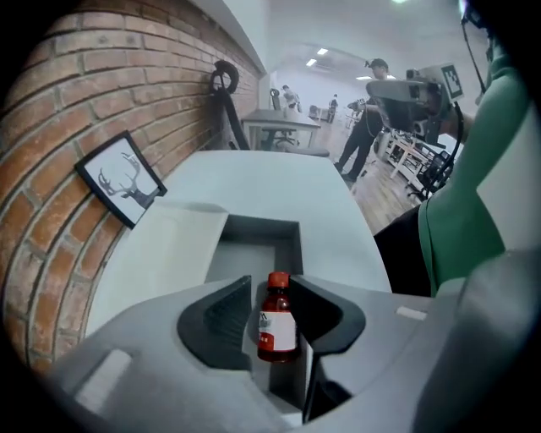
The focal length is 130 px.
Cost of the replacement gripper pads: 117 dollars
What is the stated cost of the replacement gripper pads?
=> The replacement gripper pads cost 117 dollars.
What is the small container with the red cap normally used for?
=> Holding liquids or medicine
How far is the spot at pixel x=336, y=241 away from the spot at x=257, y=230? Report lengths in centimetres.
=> 15 centimetres.
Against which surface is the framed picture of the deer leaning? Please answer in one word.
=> Wall
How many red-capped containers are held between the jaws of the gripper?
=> There is one red-capped container between the jaws.
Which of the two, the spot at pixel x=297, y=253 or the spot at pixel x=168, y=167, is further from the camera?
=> The spot at pixel x=168, y=167.
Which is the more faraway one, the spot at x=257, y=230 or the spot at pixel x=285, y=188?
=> The spot at pixel x=285, y=188.
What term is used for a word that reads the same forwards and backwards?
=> A palindrome
